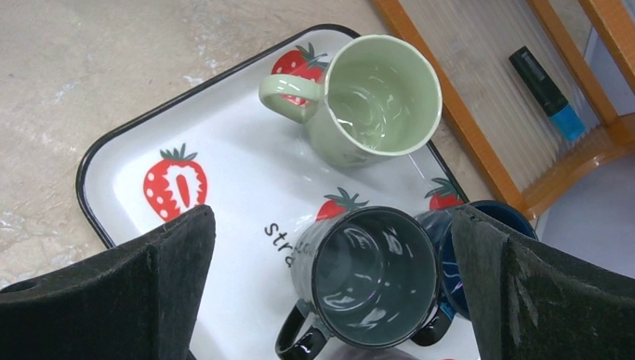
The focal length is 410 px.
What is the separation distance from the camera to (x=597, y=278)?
0.255ft

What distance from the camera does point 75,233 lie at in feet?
0.981

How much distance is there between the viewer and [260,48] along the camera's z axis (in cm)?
35.1

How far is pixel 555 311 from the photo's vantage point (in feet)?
0.257

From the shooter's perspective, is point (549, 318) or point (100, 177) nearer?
point (549, 318)

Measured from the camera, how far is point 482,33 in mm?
408

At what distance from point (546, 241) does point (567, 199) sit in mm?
55

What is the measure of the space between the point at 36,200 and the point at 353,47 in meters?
0.249

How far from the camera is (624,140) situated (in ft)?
1.188

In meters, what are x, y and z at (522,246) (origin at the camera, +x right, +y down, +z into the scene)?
(0.051, 0.017, 0.097)

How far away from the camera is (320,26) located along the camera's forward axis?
349mm

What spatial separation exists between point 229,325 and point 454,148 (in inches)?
10.16

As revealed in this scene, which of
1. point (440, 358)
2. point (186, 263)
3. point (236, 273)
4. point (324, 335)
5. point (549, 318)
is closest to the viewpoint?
point (549, 318)

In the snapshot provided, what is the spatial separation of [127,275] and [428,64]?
25.3 centimetres

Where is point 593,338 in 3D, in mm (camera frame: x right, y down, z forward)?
(47, 27, 67)

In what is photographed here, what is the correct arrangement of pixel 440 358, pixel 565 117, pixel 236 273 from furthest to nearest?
pixel 565 117 → pixel 440 358 → pixel 236 273

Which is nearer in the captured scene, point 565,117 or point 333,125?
point 333,125

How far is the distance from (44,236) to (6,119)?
8.8 cm

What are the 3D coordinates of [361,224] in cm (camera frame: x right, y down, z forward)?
(3.5, 3.5, 31.6)

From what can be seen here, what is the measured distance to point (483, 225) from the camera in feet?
0.386

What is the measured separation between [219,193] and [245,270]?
64 mm

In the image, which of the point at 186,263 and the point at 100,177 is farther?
the point at 100,177

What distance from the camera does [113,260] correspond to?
0.094 meters
